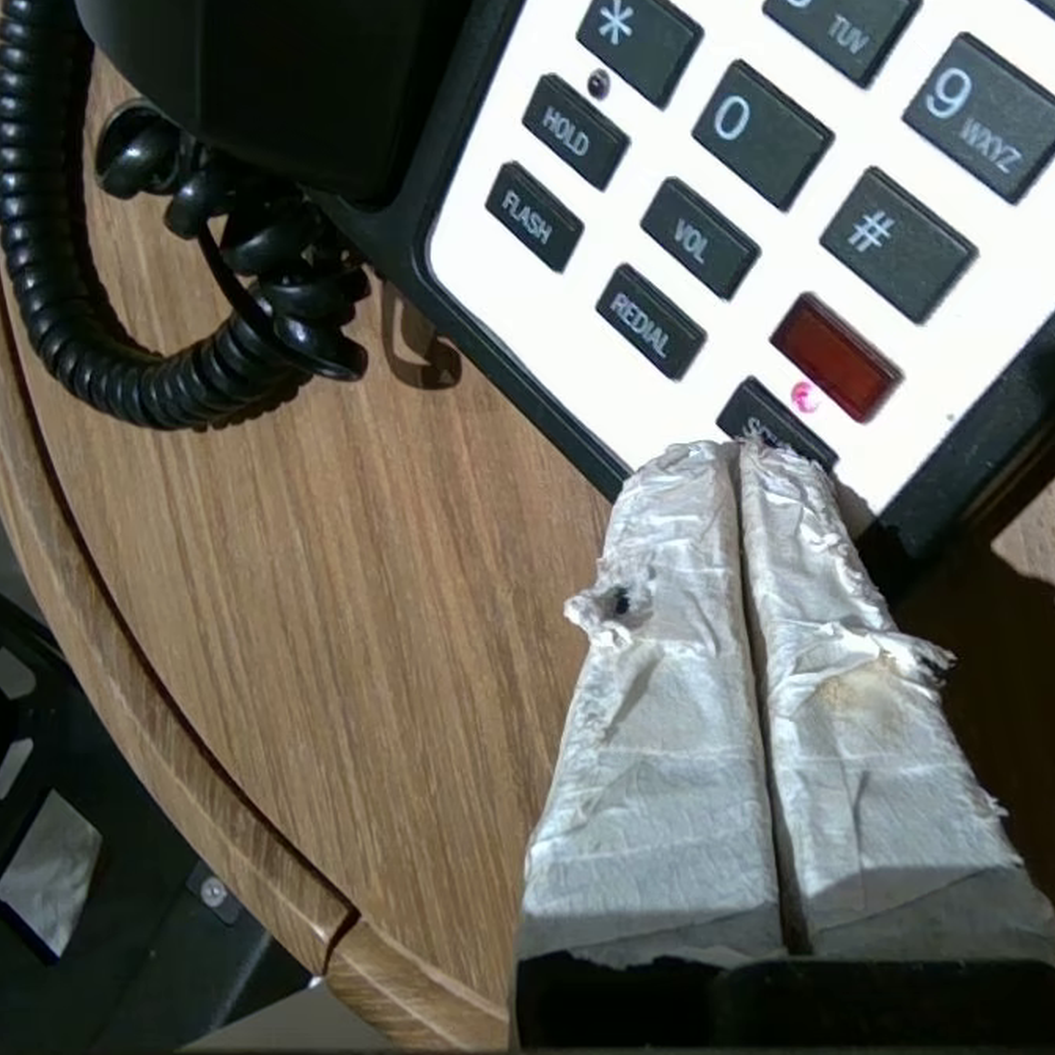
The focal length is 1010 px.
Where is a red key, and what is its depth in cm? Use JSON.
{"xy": [835, 354], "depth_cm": 11.4}
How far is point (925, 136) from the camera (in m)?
0.101
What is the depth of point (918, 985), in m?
0.066
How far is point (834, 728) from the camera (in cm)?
8.5
